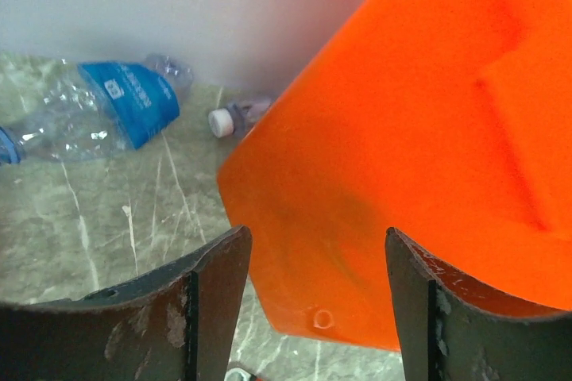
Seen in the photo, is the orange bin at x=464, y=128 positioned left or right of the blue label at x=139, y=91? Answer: right
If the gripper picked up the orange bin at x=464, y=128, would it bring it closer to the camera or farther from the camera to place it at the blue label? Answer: farther
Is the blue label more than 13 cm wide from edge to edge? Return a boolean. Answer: false
